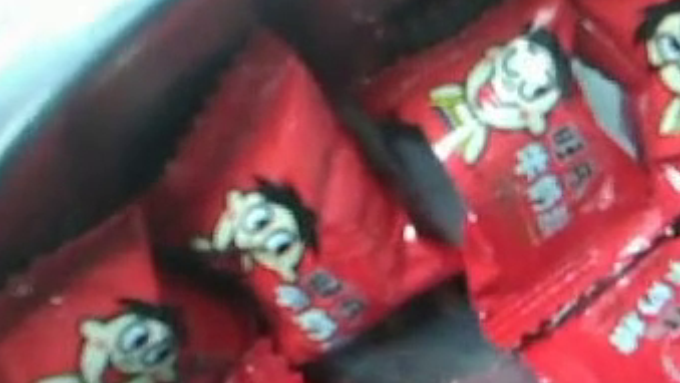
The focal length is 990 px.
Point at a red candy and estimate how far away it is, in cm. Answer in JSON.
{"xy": [271, 195], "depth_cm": 11.1}
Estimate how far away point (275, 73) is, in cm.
10.7
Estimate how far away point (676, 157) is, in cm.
12.1
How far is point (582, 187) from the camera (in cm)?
12.1
